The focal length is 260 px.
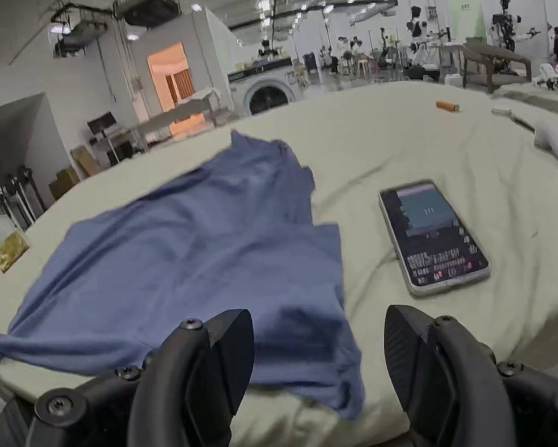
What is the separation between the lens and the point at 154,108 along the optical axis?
6204mm

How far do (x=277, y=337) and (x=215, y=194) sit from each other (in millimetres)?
303

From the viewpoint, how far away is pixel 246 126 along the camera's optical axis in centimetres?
90.5

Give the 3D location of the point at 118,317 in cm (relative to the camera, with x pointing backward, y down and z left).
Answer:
(-26.1, 11.5, 19.6)

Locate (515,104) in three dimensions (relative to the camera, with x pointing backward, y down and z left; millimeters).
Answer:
(-427, -316, -630)

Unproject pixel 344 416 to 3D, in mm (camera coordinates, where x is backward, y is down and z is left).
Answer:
(-127, 121, -34)

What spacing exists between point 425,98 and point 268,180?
23.87 inches

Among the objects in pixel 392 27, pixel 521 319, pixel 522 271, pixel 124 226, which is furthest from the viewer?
pixel 392 27

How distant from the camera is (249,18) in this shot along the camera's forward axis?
20.557 ft

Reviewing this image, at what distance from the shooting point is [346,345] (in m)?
0.164

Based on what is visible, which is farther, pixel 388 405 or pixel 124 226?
pixel 124 226

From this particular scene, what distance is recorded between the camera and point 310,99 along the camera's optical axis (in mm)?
1033

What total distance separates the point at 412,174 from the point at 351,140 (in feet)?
0.650

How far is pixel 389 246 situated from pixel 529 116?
525 millimetres

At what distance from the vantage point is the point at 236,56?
6703 mm

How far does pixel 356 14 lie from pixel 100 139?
7985mm

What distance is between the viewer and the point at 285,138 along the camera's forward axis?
61.7cm

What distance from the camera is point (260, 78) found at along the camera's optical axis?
1.940 meters

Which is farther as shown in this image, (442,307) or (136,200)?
(136,200)

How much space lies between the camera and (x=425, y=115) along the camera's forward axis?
1.608ft

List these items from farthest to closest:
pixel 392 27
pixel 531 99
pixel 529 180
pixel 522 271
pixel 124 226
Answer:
pixel 392 27
pixel 531 99
pixel 124 226
pixel 529 180
pixel 522 271

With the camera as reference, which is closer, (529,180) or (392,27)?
(529,180)

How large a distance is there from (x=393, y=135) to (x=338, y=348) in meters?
0.413
